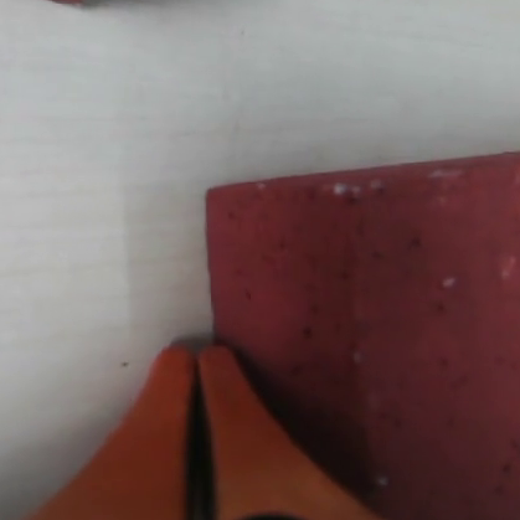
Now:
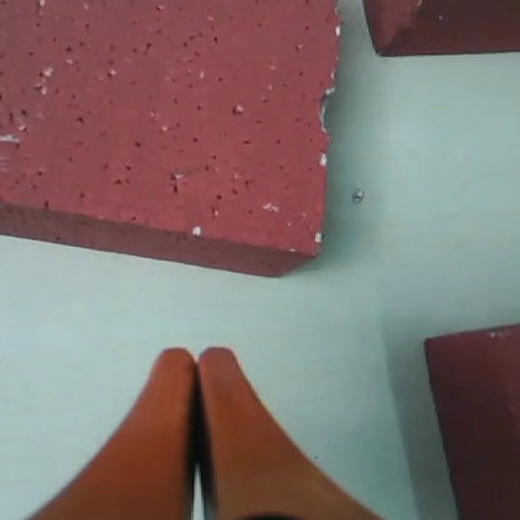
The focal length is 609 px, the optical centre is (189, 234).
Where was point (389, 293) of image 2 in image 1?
[284, 51]
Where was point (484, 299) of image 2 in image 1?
[434, 83]
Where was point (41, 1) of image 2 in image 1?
out of view
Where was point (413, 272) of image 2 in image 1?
[332, 16]
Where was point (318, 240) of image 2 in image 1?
out of view
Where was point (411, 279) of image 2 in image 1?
[326, 30]
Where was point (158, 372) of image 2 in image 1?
on the gripper
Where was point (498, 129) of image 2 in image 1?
out of view
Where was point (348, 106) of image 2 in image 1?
out of view
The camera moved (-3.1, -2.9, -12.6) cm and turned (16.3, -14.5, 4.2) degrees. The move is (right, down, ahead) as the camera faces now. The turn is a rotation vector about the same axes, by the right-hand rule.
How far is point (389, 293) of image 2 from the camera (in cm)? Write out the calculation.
Same point in image 1: (284, 51)
Lens distortion: small
Without the rotation = (284, 51) rotated by (-16.3, 14.5, -4.2) degrees = (436, 211)
Shift in y = 211 − 293 = -82 px
Pixels from centre = 211 − 234 = -23 px
Depth = (focal length × move down − pixels from centre × move ahead) ÷ shift = (609 × (-2.9) − (-23) × (-12.6)) ÷ (-82) = (-1766.1 − 289.8) ÷ (-82) = -2055.9 ÷ (-82) = 25.1 cm
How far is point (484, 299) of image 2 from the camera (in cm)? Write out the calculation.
Same point in image 1: (434, 83)
Lens distortion: small
Without the rotation = (434, 83) rotated by (-16.3, 14.5, -4.2) degrees = (618, 226)
Shift in x = 618 − 484 = 134 px
Pixels from centre = 618 − 189 = 429 px
Depth = (focal length × move right − pixels from centre × move ahead) ÷ shift = (609 × (-3.1) − 429 × (-12.6)) ÷ 134 = (-1887.9 − (-5405.4)) ÷ 134 = 3517.5 ÷ 134 = 26.2 cm
